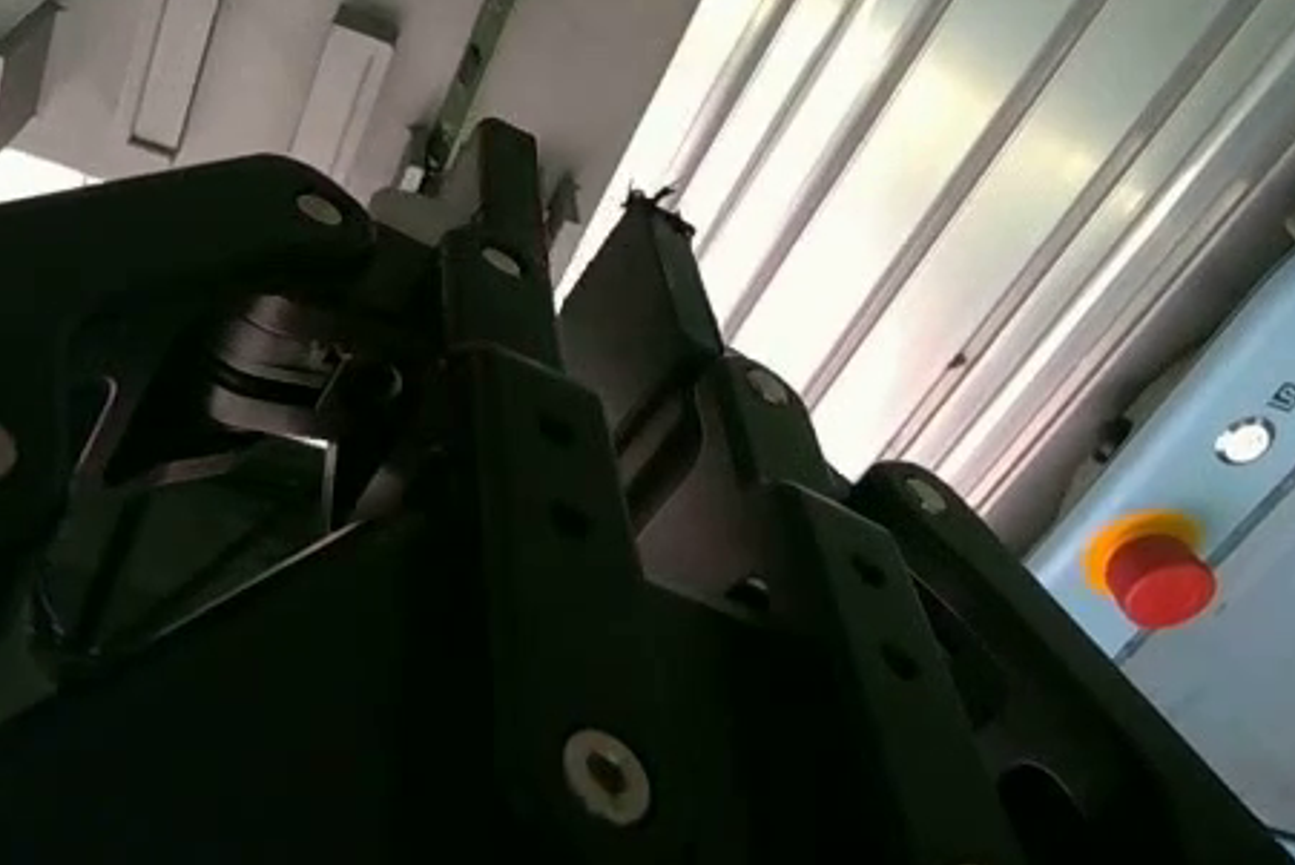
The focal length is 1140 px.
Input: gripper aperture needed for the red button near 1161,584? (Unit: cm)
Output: I'd say 2.6 centimetres.
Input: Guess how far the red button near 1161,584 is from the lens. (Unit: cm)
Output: Its depth is about 34.7 centimetres.
